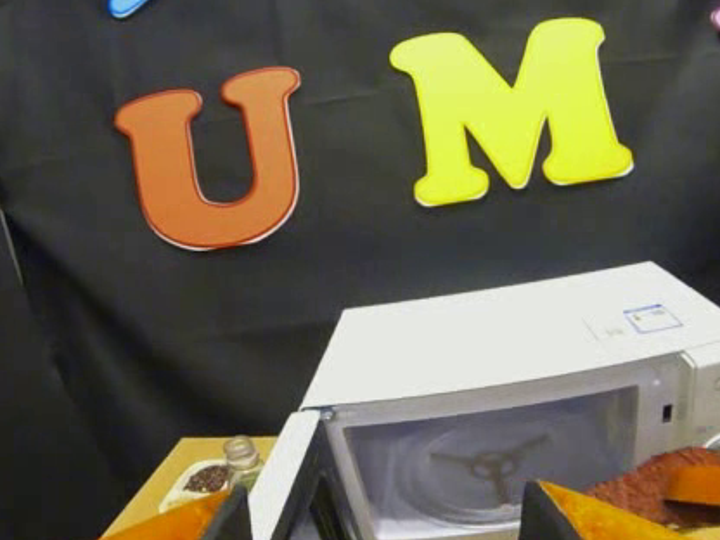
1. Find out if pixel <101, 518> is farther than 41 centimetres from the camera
Yes.
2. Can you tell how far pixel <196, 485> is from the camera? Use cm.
~67.4 centimetres.
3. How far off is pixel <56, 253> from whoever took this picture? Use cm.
~82.0 centimetres.
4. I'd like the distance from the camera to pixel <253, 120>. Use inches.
~31.3 inches.
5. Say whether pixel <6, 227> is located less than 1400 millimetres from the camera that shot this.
Yes.
